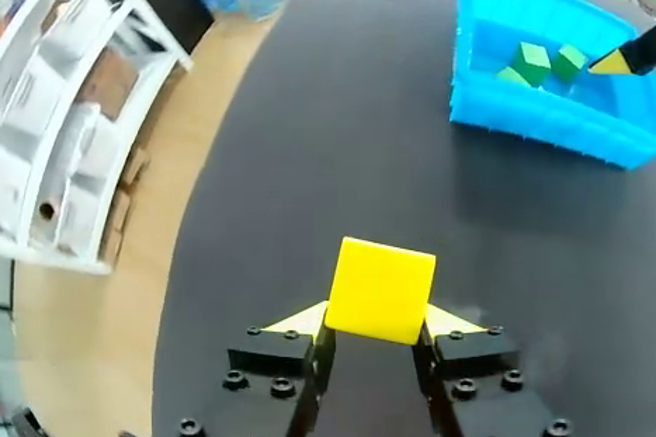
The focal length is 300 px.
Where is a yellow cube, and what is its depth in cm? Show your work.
Location: (382, 283)
Edge pixels: (334, 281), (426, 301)
Span in the image = sqrt((426 - 334)^2 + (301 - 281)^2) = 94 px
True span: about 2.9 cm
Depth = focal length * true span / span in the image = 300 * 2.9 / 94 = 9.3 cm
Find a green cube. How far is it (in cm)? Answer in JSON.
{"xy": [533, 61], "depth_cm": 22.9}
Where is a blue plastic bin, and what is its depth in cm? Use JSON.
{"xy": [610, 118], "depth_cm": 17.0}
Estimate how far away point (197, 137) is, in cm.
110.9
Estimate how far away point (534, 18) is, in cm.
25.4
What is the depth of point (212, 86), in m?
1.18
